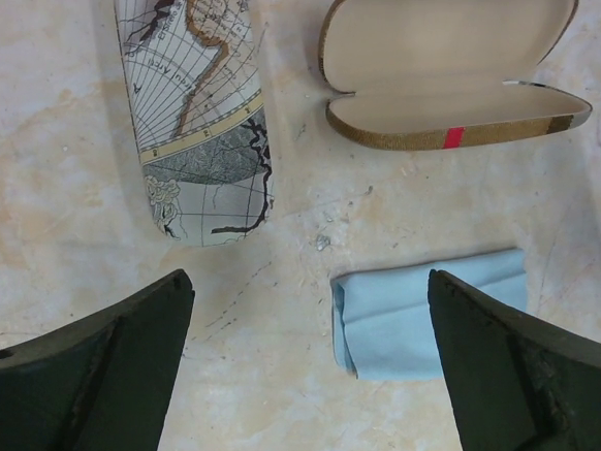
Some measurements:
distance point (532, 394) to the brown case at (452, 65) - 23.4 centimetres.
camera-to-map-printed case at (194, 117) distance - 17.8 centimetres.
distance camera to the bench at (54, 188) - 19.7 centimetres.
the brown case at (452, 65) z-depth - 26.0 centimetres.
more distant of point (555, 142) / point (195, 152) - Point (555, 142).
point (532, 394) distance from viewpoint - 7.8 centimetres.
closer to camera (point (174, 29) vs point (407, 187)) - Point (174, 29).
